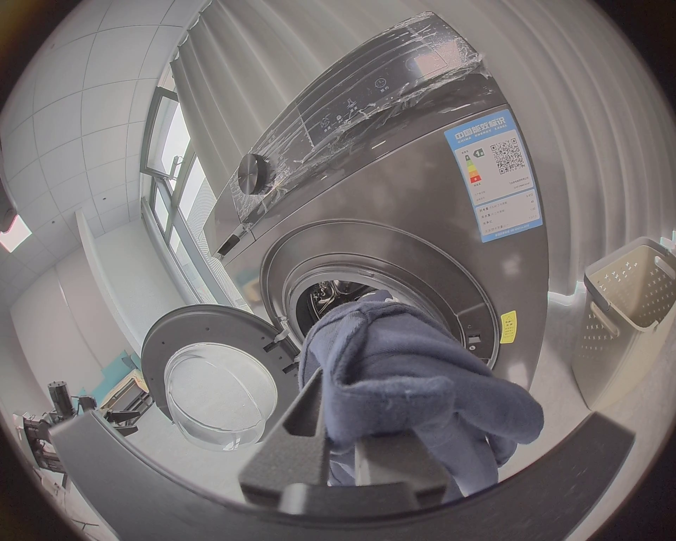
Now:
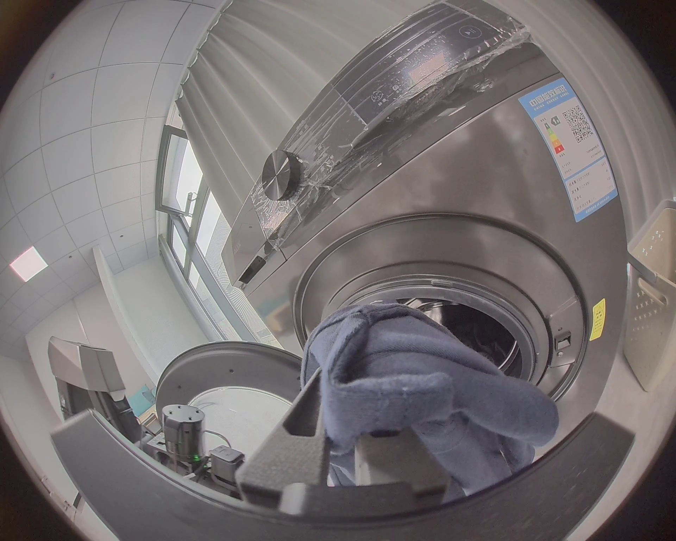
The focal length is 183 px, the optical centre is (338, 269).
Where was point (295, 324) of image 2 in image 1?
[263, 294]
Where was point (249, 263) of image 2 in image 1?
[227, 239]
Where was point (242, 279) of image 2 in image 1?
[220, 251]
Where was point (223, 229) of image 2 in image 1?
[206, 195]
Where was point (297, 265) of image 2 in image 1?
[264, 245]
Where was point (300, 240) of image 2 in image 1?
[266, 227]
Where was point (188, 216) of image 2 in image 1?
[172, 179]
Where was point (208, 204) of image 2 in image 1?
[193, 169]
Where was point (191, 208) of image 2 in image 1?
[175, 172]
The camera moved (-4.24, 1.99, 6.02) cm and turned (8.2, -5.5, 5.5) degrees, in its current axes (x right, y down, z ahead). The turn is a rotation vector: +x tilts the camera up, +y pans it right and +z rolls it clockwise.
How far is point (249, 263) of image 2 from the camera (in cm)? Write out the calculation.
In image 1: (227, 239)
Lens distortion: too large to triangulate
Estimated depth ≈ 29.8 cm
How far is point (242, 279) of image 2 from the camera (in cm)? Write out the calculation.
In image 1: (220, 251)
Lens distortion: too large to triangulate
Estimated depth ≈ 35.1 cm
